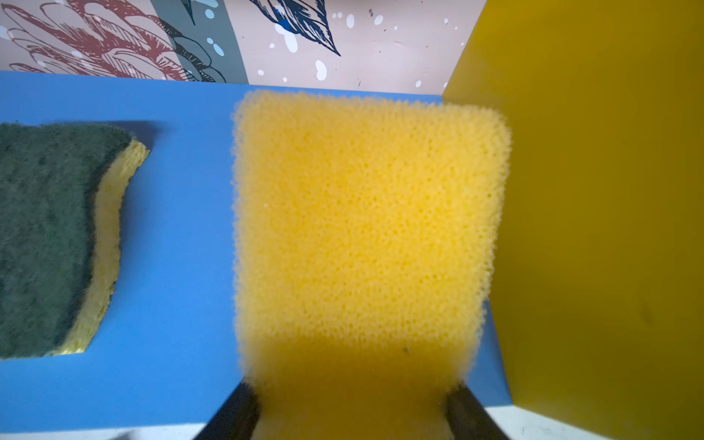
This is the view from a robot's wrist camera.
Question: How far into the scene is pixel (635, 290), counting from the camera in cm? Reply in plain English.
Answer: It's about 7.6 cm away.

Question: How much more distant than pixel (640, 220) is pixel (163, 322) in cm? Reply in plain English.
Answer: My estimate is 5.1 cm.

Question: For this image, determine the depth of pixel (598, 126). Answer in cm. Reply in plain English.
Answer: The depth is 8.7 cm.

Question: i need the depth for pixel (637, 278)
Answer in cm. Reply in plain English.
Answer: The depth is 7.6 cm.

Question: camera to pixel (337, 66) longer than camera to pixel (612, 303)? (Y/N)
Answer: Y

